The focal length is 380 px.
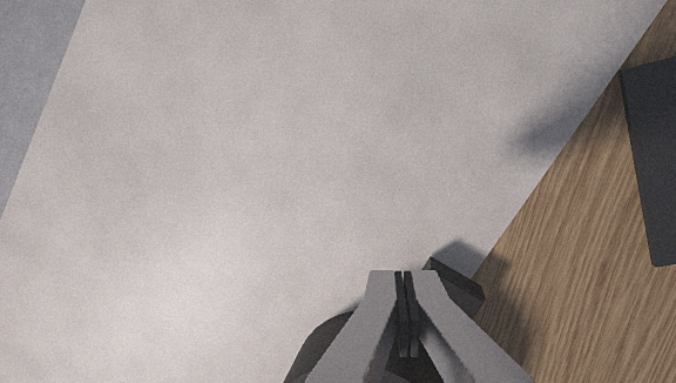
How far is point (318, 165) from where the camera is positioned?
0.695 feet

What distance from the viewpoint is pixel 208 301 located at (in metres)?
0.244

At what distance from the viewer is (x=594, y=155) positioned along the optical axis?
183mm

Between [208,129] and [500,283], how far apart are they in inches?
7.21

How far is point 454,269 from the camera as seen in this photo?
20.7 centimetres

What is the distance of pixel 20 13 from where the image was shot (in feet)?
3.597

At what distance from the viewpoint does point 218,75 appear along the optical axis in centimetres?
21.4

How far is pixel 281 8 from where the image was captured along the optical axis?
0.199 m

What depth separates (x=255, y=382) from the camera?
24.9cm

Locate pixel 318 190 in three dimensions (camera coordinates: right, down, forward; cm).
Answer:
(-1.0, -0.1, 21.5)

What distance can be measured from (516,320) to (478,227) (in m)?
0.058

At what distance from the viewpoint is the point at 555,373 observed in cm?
21.0

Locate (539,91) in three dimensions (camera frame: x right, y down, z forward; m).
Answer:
(0.100, -0.050, 0.180)

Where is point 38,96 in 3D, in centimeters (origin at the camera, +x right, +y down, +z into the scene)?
(-83.9, -27.0, 113.7)
